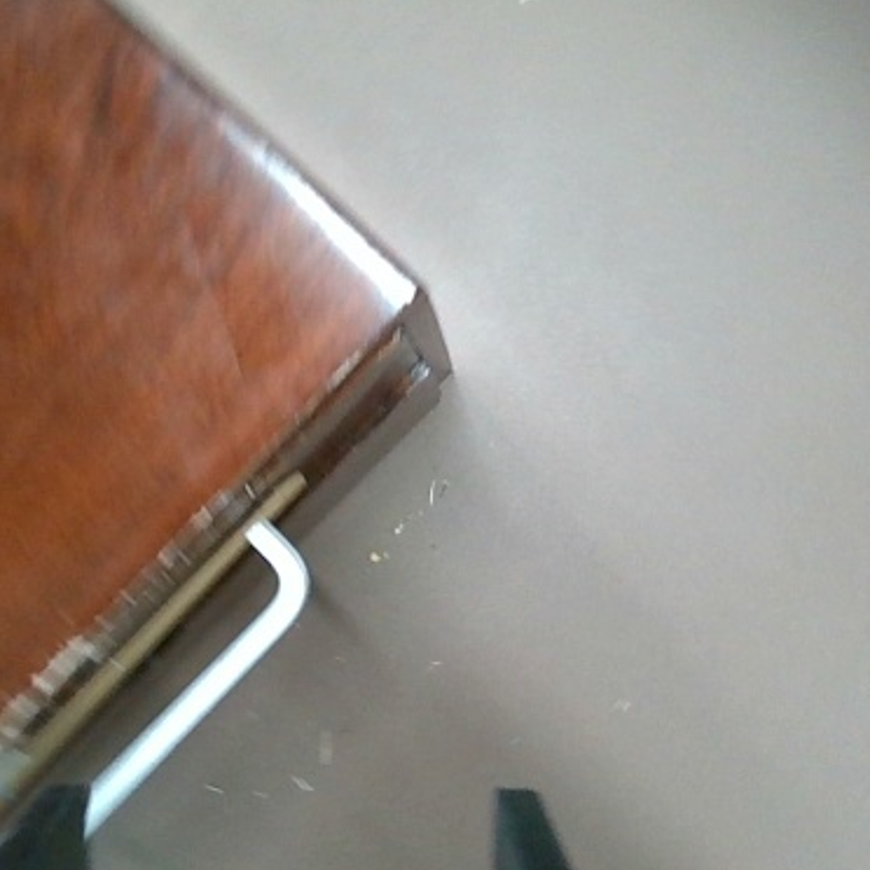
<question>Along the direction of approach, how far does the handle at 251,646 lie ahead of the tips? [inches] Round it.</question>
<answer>Counting only the direction the gripper points, the handle at 251,646 is ahead of the jaw tips by 7 in.</answer>
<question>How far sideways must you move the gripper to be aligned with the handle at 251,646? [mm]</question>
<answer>The lateral shift required before the jaws line up with the handle at 251,646 is 26 mm left.</answer>
